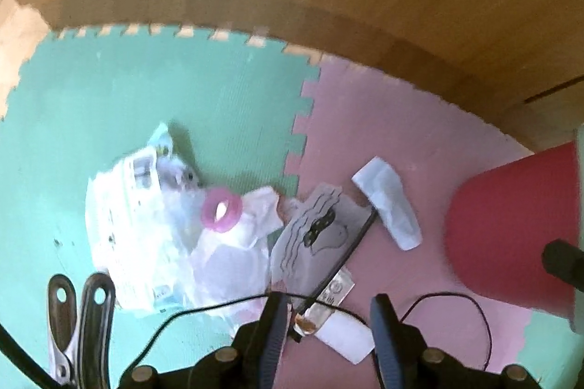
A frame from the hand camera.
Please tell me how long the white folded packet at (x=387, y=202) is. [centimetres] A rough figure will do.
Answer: 13
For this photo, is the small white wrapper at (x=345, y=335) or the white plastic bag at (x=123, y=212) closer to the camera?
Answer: white plastic bag
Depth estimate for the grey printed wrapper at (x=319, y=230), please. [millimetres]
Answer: 311
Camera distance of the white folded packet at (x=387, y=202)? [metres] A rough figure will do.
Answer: 0.35
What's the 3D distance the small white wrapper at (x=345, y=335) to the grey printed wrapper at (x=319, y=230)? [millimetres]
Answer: 147
